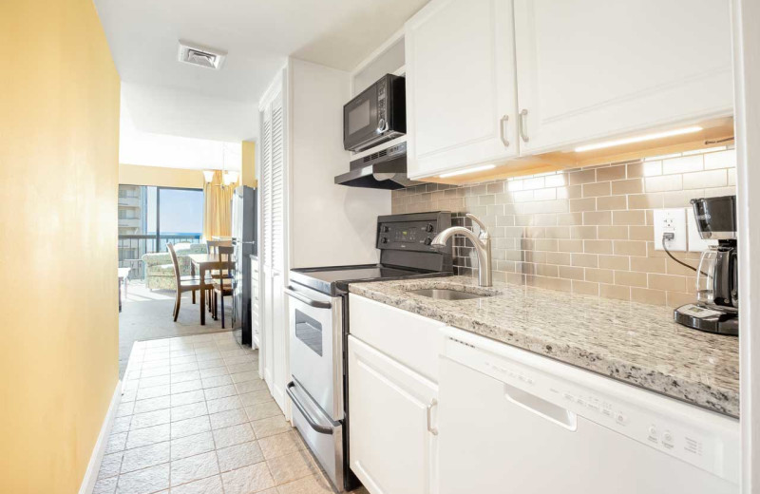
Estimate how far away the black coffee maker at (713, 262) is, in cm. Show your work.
Endpoints: (704, 197), (706, 332)
True size ≈ 31.2 cm
Apparent size = √((706 − 704)² + (332 − 197)²) = 135 px
Focal length ≈ 360 px
Depth = focal length × true size ÷ apparent size = 360 × 31.2 ÷ 135 = 83.2 cm
